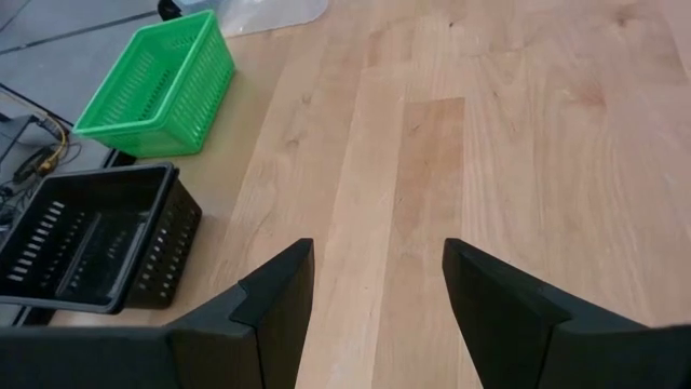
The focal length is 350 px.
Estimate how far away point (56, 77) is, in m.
2.769
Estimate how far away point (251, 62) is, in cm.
40.5
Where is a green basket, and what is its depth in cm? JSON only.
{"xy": [162, 108], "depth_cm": 29.7}
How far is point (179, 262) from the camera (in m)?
0.278
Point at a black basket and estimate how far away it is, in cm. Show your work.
Pixel: (94, 252)
Endpoints: (8, 238), (192, 238)
Span in pixels = 192 - 8 = 184 px
True span ≈ 15.6 cm
Distance from the camera = focal length * true span / span in pixels = 350 * 15.6 / 184 = 29.7 cm
